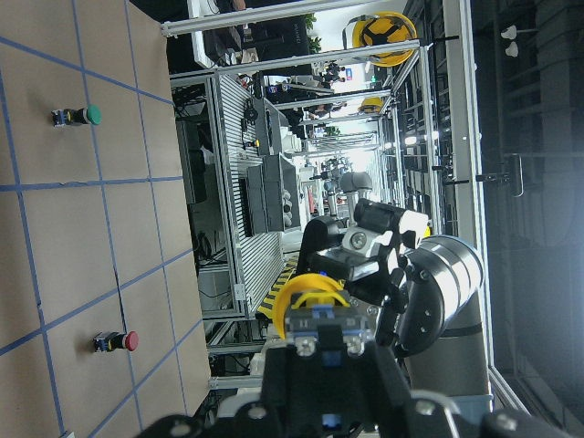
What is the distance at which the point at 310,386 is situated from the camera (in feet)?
0.444

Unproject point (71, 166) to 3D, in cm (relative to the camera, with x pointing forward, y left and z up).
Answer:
(82.8, 43.6, 10.6)

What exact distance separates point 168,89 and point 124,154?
0.400 m

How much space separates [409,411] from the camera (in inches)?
4.38

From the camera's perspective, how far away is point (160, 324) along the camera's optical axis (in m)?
1.136

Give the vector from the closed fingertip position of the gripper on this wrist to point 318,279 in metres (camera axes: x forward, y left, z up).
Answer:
(0.045, 0.001, 0.029)

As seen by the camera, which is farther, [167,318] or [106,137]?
[167,318]

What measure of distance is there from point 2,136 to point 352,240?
0.680 m

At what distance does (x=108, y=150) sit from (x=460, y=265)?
857 mm

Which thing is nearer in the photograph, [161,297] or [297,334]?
[297,334]

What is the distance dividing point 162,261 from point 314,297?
3.573 ft

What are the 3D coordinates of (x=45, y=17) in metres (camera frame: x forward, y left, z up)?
(0.786, 0.466, 0.379)

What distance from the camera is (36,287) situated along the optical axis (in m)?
0.706

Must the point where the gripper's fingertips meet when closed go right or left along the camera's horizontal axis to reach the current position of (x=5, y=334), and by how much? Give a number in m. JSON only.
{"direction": "left", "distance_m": 0.447}

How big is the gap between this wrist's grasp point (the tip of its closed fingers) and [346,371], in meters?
0.025

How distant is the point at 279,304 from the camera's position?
0.680 ft

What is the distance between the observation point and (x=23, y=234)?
2.254 feet

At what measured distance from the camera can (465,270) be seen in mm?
357

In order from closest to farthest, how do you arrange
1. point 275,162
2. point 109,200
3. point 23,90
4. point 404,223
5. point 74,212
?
point 404,223 < point 23,90 < point 74,212 < point 109,200 < point 275,162

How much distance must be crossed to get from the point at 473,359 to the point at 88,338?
2.370 ft

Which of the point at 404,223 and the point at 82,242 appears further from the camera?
the point at 82,242

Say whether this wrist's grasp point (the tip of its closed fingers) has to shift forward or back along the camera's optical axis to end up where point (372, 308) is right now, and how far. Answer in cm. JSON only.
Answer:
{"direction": "forward", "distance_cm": 7.1}

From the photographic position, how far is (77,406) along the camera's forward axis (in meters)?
0.776

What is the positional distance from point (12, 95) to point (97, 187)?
0.843ft

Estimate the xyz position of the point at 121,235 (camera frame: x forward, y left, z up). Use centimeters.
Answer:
(98.7, 40.3, -3.5)

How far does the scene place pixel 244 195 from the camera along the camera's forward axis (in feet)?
7.538

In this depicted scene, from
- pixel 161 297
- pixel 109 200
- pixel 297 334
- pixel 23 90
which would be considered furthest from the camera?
pixel 161 297
